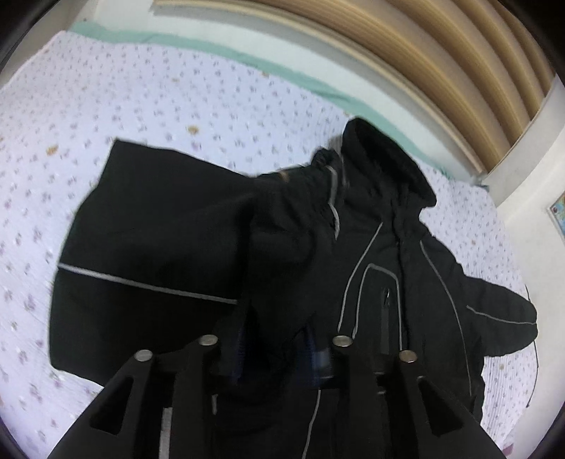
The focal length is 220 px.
The spot at pixel 311,345 has a depth from the camera of 3.0 in.
The spot at pixel 458,191 has a depth from the camera of 22.1 in.
The spot at pixel 432,316 has a depth from the camera of 11.3 in.
The spot at pixel 367,116 has a depth from the camera of 21.2 in.
The spot at pixel 410,333 has a depth from the camera of 9.9 in.
The spot at pixel 142,370 has a depth from the camera of 2.1 in.
From the spot at pixel 367,116 to the spot at pixel 142,370 it is 27.9 in.
The estimated depth of the spot at pixel 420,338 from the camera is 10.0 in.
